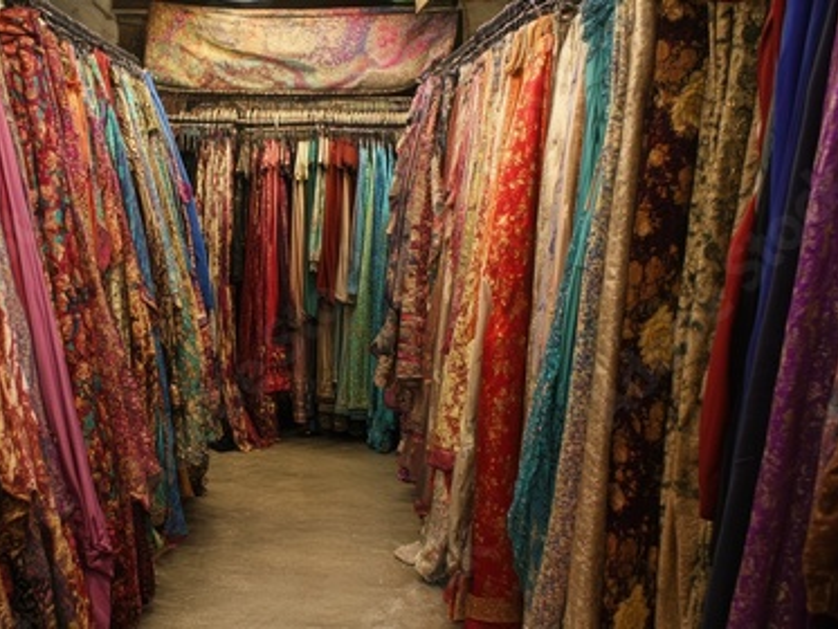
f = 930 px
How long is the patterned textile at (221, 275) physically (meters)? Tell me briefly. Roughly 1.55 meters.
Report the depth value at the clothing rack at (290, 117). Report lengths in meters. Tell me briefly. Close to 4.73 meters.
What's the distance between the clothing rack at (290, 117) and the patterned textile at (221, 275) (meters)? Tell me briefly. Best guess: 0.88 meters.
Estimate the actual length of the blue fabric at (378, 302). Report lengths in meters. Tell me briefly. About 1.52 meters, I think.
